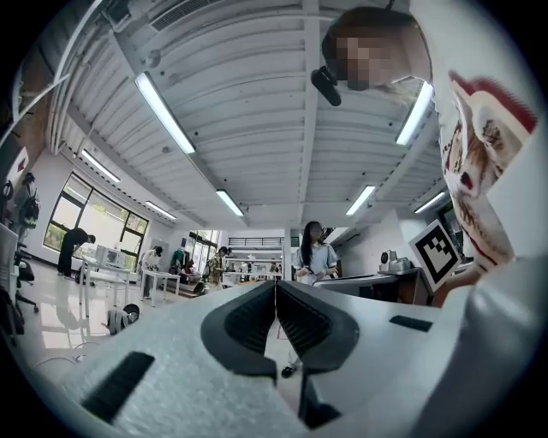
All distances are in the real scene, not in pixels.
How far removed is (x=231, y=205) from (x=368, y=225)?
544.6cm

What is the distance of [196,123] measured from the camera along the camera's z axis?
149.7 centimetres

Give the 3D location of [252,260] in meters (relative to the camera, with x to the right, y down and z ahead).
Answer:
(-0.730, 1.361, 4.036)

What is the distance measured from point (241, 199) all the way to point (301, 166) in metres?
1.876

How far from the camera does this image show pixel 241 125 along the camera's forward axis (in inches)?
63.81

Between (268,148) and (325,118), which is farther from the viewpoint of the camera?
(268,148)

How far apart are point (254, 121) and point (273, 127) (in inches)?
11.14

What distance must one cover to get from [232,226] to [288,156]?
12.157 feet

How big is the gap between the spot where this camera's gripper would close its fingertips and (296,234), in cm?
506.6

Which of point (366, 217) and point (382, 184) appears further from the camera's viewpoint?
point (366, 217)

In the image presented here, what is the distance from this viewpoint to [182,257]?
17.263 feet

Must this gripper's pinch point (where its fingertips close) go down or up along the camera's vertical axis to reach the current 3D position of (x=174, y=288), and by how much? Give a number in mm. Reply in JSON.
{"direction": "down", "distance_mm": 2568}

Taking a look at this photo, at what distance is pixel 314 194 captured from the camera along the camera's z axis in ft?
10.626

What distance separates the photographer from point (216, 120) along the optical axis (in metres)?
1.502

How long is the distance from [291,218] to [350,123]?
3467 millimetres

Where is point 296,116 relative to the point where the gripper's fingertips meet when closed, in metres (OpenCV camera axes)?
(0.297, -1.473, 1.401)

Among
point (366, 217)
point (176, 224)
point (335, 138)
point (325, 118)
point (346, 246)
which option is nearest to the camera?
point (325, 118)

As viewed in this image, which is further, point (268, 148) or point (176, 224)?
point (176, 224)

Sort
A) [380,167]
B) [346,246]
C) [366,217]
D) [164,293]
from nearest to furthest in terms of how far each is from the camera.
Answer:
[380,167] → [164,293] → [366,217] → [346,246]

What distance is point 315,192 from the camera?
3176 millimetres

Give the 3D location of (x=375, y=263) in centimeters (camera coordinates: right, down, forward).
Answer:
(400.9, 177.7, 423.7)

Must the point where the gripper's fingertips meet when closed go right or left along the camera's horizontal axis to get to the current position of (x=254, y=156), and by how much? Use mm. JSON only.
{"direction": "left", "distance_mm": 366}

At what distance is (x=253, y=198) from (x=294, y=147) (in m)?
1.839

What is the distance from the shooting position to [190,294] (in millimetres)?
3605

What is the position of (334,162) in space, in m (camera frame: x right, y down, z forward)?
(1.140, -1.084, 2.231)

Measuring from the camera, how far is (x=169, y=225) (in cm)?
477.1

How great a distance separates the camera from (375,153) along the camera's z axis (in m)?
1.919
